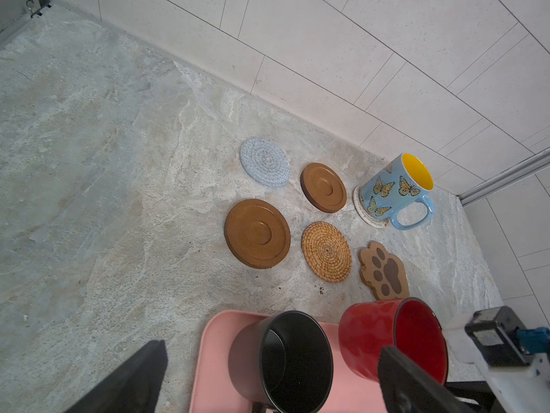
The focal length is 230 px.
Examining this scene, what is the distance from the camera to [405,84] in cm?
54.3

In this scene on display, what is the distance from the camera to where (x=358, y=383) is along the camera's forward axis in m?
0.328

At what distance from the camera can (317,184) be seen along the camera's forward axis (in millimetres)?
483

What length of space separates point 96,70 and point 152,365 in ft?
1.546

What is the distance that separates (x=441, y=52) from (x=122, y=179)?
630mm

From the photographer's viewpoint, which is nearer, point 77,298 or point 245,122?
point 77,298

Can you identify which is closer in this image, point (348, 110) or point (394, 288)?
point (394, 288)

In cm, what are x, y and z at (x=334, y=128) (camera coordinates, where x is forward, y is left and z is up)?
(64.1, -16.0, 19.5)

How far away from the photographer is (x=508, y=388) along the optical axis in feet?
0.555

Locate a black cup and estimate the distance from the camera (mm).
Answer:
(293,360), 278 mm

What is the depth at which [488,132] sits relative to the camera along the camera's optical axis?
0.629 metres

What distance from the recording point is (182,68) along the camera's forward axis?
48.0 centimetres

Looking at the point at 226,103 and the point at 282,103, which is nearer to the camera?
the point at 226,103

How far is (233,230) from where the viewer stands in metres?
0.347

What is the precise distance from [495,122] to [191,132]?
2.419 feet

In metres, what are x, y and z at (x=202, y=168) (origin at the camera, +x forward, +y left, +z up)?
(0.387, 0.122, 0.058)

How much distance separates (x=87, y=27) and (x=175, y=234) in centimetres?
39.5

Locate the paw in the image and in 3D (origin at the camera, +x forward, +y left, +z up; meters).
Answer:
[384,270], at (0.455, -0.215, -0.120)

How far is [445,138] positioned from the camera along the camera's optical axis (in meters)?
0.650
